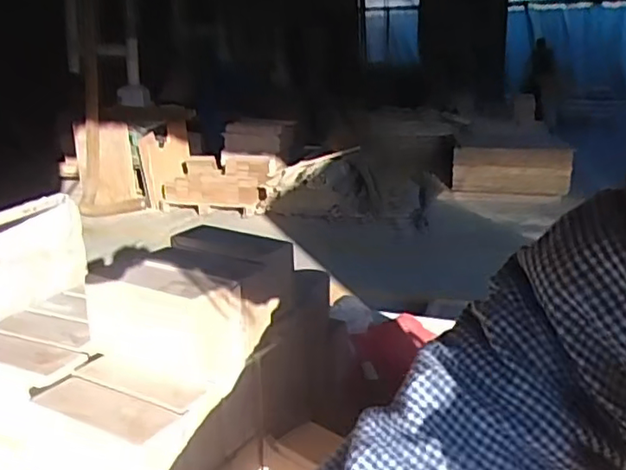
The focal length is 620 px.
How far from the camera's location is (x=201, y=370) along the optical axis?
49.7 centimetres

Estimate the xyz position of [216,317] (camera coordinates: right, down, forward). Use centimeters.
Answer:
(-7.7, 6.6, 49.9)

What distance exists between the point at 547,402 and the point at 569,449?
2.2 centimetres

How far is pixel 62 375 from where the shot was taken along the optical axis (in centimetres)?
52.1

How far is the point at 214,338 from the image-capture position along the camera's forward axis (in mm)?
503

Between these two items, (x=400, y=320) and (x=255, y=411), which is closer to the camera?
(x=255, y=411)

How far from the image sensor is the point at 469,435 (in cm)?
26.9

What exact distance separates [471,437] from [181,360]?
0.940 ft

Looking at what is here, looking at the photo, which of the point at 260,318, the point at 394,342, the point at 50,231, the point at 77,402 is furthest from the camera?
the point at 394,342

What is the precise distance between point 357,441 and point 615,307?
129 millimetres

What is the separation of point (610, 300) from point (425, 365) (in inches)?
3.46

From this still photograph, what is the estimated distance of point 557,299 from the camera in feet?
0.870

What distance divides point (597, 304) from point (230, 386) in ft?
1.099

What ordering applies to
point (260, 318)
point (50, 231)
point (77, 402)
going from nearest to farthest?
1. point (77, 402)
2. point (260, 318)
3. point (50, 231)

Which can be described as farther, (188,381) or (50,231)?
(50,231)

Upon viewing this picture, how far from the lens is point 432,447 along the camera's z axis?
0.268 m

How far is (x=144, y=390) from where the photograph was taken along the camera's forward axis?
0.488 m

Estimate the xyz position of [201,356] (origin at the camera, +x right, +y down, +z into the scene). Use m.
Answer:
(-0.089, 0.097, 0.496)

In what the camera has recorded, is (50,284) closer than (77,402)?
No

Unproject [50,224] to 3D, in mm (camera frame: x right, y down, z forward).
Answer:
(-339, -14, 803)

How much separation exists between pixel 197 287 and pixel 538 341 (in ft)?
0.966

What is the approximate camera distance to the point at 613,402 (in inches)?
10.27

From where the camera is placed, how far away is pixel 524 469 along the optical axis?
26.6 cm
